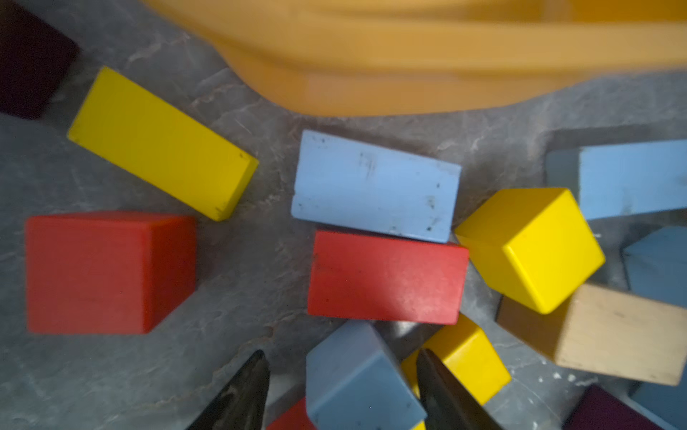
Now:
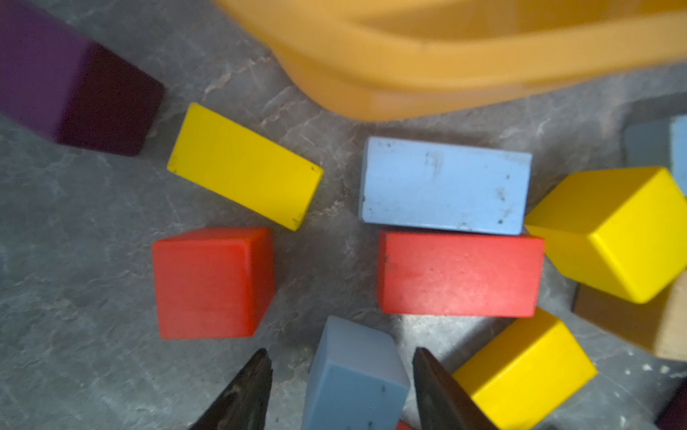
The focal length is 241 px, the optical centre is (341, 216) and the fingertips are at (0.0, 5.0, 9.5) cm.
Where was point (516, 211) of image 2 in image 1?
[444, 220]
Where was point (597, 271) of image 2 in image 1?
[512, 282]
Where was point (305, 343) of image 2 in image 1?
[226, 345]
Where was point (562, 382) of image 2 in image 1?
[479, 389]
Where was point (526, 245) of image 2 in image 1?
[452, 254]
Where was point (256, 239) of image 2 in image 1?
[163, 225]
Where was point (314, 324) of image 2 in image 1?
[239, 324]
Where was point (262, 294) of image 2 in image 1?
[170, 287]
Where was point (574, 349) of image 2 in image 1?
[491, 356]
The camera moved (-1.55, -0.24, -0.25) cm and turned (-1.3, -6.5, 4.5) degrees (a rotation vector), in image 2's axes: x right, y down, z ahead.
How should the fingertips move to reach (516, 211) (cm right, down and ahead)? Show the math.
Same point in image 1: (444, 220)
Lens distortion: small
Corrected for the turn = (444, 220) rotated by (1.3, 6.5, -4.5) degrees = (478, 205)
Disparity in x = 478 - 516 = -38 px
Pixels from centre = 478 - 341 = 137 px
Depth = (focal length * move right - pixels from centre * move ahead) / disparity = (241 * (-1.55) - 137 * (-0.25)) / (-38) = (-373.55 - (-34.25)) / (-38) = -339.3 / (-38) = 8.9 cm
Right of the camera = (x - centre x) * depth / focal length = (516 - 341) * 8.9 / 241 = 6.5 cm
Down from the camera = (y - centre y) * depth / focal length = (211 - 216) * 8.9 / 241 = -0.2 cm
From the fingertips = (right, down, depth) - fingertips = (6.5, -0.2, 8.9) - (0.0, 5.0, 9.5) = (6.5, -5.2, -0.6) cm
Between the fingers? no
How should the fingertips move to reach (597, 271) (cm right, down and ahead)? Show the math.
Same point in image 1: (512, 282)
Lens distortion: small
Corrected for the turn = (512, 282) rotated by (1.3, 6.5, -4.5) degrees = (561, 266)
Disparity in x = 561 - 597 = -36 px
Pixels from centre = 561 - 341 = 220 px
Depth = (focal length * move right - pixels from centre * move ahead) / disparity = (241 * (-1.55) - 220 * (-0.25)) / (-36) = (-373.55 - (-55)) / (-36) = -318.55 / (-36) = 8.8 cm
Right of the camera = (x - centre x) * depth / focal length = (597 - 341) * 8.8 / 241 = 9.3 cm
Down from the camera = (y - centre y) * depth / focal length = (271 - 216) * 8.8 / 241 = 2.0 cm
From the fingertips = (right, down, depth) - fingertips = (9.3, 2.0, 8.8) - (0.0, 5.0, 9.5) = (9.3, -3.0, -0.7) cm
Between the fingers? no
